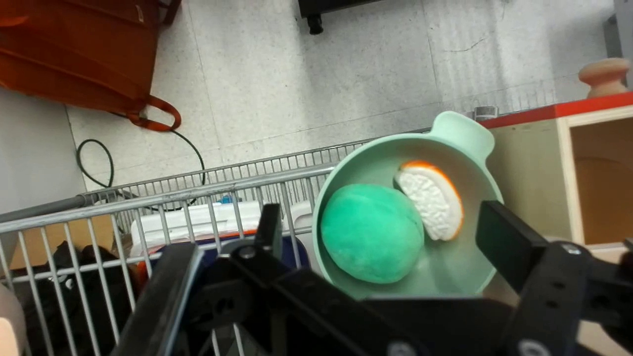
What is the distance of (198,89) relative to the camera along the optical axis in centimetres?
97.7

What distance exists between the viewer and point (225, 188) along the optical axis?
0.911 feet

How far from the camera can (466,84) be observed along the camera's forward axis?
93.9 cm

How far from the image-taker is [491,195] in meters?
0.220

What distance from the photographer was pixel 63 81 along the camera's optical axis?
0.718 m

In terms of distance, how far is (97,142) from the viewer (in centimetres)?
100.4

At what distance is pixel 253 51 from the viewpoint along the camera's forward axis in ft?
3.153

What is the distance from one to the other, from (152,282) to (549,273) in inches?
4.19

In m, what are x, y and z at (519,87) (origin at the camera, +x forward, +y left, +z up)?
(0.932, -0.523, 0.234)

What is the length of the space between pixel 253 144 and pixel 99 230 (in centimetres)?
42.4

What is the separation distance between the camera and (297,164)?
0.914 meters

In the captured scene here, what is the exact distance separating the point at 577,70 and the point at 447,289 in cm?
96.0

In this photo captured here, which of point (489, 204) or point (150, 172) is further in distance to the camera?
point (150, 172)

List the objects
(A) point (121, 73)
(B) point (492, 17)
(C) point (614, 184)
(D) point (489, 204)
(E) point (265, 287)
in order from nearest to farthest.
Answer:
1. (E) point (265, 287)
2. (D) point (489, 204)
3. (C) point (614, 184)
4. (A) point (121, 73)
5. (B) point (492, 17)

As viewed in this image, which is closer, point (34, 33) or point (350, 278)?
point (350, 278)

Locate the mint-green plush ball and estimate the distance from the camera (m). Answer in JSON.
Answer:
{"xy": [373, 232], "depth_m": 0.210}

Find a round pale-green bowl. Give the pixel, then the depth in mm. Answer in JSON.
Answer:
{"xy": [444, 267], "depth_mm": 248}

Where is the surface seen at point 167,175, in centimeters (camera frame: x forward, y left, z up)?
(100.1, 40.9, 0.7)

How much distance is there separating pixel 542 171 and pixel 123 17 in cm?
90.4

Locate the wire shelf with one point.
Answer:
(198, 193)
